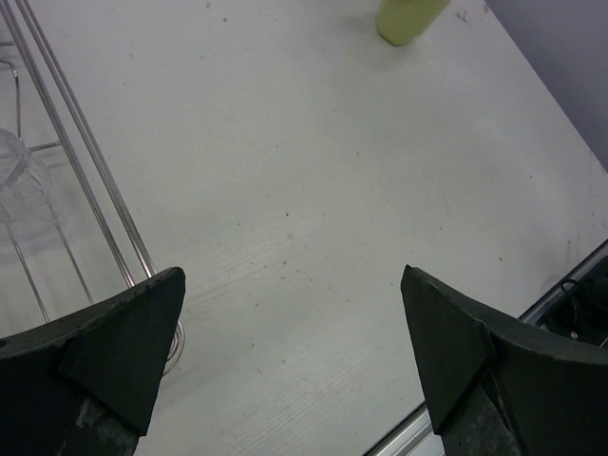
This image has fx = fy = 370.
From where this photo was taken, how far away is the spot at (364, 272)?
39.5 cm
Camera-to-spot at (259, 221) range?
37.3 cm
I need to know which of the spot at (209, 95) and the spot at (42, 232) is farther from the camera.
The spot at (209, 95)
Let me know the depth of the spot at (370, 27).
54.3 cm
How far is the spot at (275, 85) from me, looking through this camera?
44.2 cm
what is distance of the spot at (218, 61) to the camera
42.4 cm
